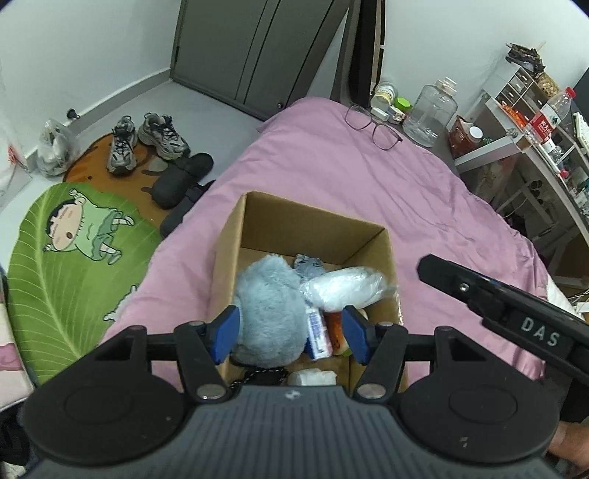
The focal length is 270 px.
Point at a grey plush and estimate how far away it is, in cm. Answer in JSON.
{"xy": [268, 300], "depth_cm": 21.3}
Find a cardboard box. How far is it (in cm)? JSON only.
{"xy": [264, 223], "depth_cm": 27.9}
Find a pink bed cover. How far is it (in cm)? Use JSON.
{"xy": [307, 157], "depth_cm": 45.0}
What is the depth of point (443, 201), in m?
0.54
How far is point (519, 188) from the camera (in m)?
0.81
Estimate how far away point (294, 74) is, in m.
1.06
